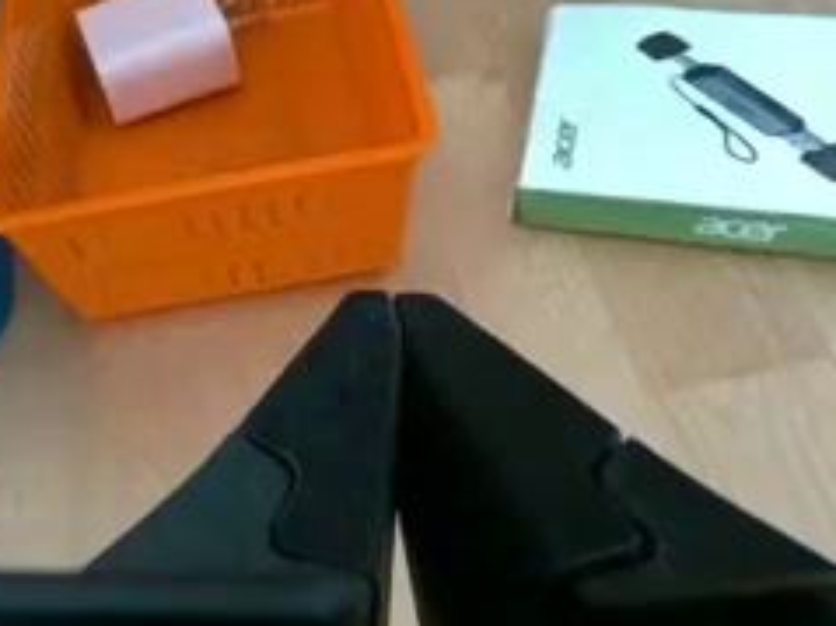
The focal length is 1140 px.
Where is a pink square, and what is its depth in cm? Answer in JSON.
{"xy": [155, 40], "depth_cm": 35.4}
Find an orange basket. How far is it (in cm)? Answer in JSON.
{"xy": [211, 194], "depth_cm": 26.9}
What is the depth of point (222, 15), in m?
0.393
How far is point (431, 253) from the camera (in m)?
0.314
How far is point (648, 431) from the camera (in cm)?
26.5
